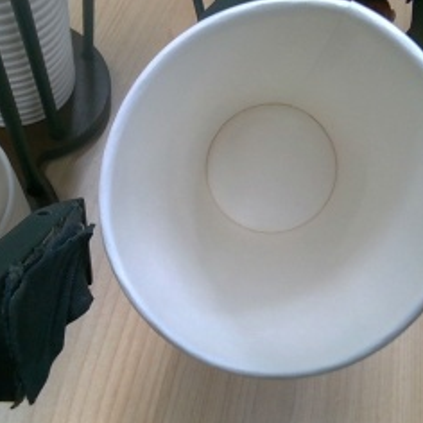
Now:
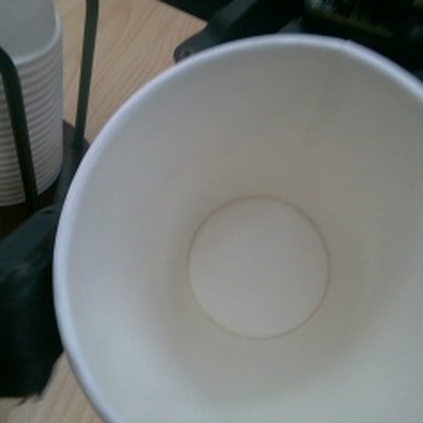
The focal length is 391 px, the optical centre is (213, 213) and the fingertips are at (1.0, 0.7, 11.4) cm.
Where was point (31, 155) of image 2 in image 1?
[47, 69]
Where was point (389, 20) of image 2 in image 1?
out of view
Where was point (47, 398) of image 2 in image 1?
[94, 304]
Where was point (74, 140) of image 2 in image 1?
[83, 50]
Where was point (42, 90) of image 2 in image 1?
[48, 4]
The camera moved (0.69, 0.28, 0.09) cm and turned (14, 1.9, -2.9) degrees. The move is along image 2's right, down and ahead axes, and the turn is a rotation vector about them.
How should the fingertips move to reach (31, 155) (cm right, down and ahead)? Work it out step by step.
Match in image 1: (47, 69)
Lens distortion: small
Without the rotation = (47, 69) rotated by (-14, -1.9, 2.9) degrees = (47, 161)
Parallax in x = 47 - 31 = 16 px
Pixels from centre = 47 - 213 = -166 px
Depth = (focal length × move right - pixels from centre × move ahead) / parallax = (391 × 0.69 - (-166) × 0.09) / 16 = (269.79 - (-14.94)) / 16 = 284.73 / 16 = 17.8 cm
Right of the camera = (x - centre x) × depth / focal length = (31 - 213) × 17.8 / 391 = -8.3 cm
Down from the camera = (y - centre y) × depth / focal length = (155 - 213) × 17.8 / 391 = -2.6 cm
From the fingertips = (right, down, depth) - fingertips = (-8.3, -2.6, 17.8) - (1.0, 0.7, 11.4) = (-9.3, -3.3, 6.4) cm
Between the fingers? no
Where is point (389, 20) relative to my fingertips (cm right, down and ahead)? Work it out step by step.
Match in image 1: out of view, so can't triangulate
Estimated depth ≈ 13.0 cm
Right of the camera = (x - centre x) × depth / focal length = (389 - 213) × 13.0 / 391 = 5.9 cm
Down from the camera = (y - centre y) × depth / focal length = (20 - 213) × 13.0 / 391 = -6.4 cm
From the fingertips = (right, down, depth) - fingertips = (5.9, -6.4, 13.0) - (1.0, 0.7, 11.4) = (4.9, -7.1, 1.6) cm
Between the fingers? no
